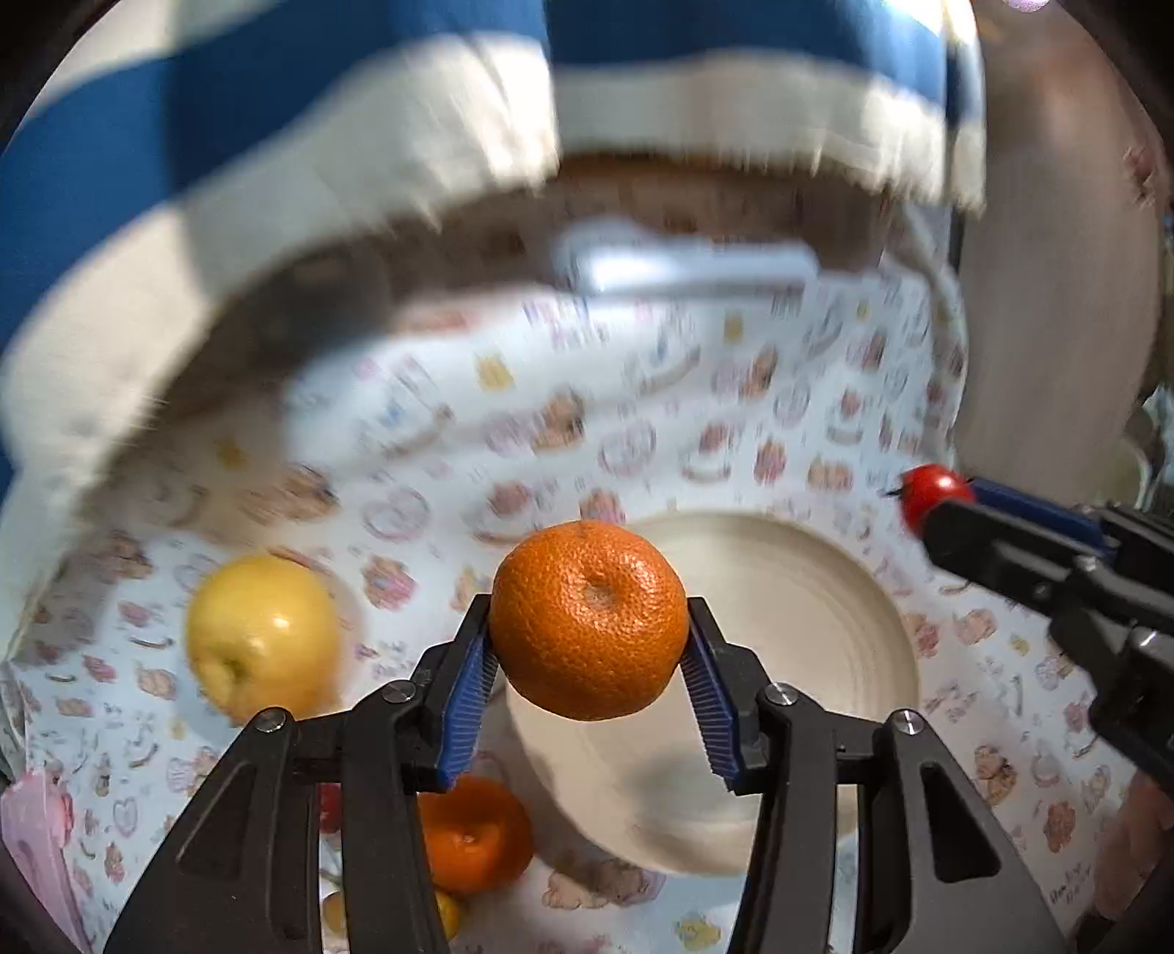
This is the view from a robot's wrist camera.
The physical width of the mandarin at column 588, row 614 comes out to 46 mm.
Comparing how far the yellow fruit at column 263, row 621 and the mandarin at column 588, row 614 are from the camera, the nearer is the mandarin.
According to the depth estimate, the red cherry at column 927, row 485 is 96 mm from the camera.
